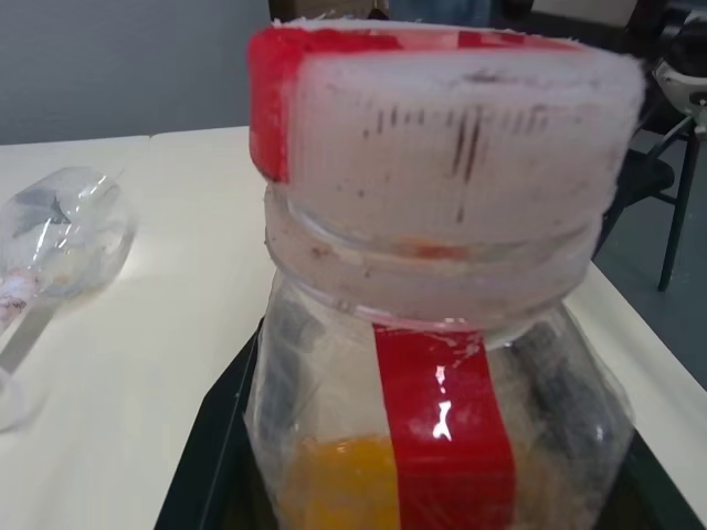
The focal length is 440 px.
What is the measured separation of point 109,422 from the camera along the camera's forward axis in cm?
21.5

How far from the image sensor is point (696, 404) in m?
0.21

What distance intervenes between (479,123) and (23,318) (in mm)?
314

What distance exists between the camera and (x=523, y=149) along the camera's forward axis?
0.07m

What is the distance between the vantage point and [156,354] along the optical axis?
0.25m

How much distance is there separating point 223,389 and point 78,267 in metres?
0.25

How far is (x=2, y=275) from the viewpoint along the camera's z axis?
0.790 ft

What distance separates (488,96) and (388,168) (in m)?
0.02

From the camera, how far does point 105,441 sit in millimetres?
207

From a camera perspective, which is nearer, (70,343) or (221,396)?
(221,396)

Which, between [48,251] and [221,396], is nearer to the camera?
[221,396]

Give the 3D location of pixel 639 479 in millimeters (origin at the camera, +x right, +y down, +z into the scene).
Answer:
(42, 31, 62)

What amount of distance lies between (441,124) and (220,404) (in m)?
0.06

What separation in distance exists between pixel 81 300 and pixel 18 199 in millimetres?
74

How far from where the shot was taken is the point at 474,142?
73 millimetres

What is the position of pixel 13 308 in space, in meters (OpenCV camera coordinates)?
(-0.176, 0.021, 0.223)

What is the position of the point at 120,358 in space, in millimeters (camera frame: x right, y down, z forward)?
(-133, 52, 247)

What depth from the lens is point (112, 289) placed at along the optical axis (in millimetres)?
295

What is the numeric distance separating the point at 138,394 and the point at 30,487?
0.06 metres

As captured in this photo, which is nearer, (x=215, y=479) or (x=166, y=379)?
(x=215, y=479)

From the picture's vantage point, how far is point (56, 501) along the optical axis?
0.610ft
